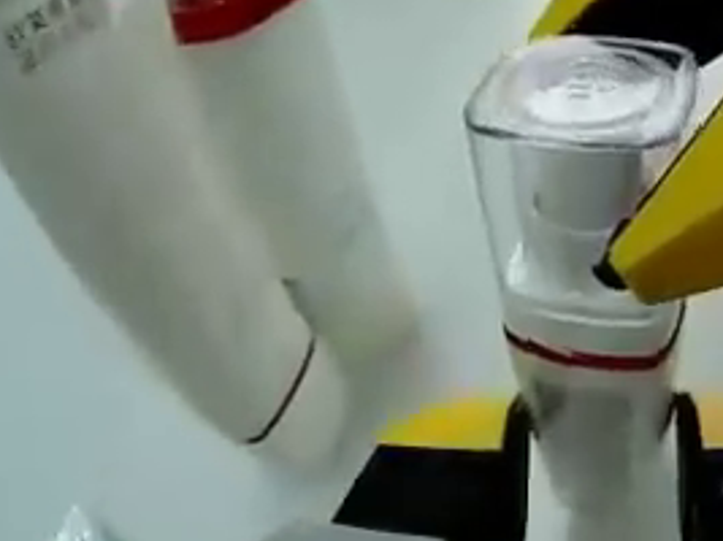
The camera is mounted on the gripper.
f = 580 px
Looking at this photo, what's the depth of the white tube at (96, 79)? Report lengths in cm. Around 9.6 cm.
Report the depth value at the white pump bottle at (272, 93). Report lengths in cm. 13.1 cm, roughly.
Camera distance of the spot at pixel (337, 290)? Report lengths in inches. The spot at pixel (337, 290) sits about 6.7 in away.
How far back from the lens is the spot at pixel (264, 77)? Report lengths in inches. It's 5.0 in away.
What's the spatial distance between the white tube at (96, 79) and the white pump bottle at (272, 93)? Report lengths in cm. Around 4.7 cm, point to point.
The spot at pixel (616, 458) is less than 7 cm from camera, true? no
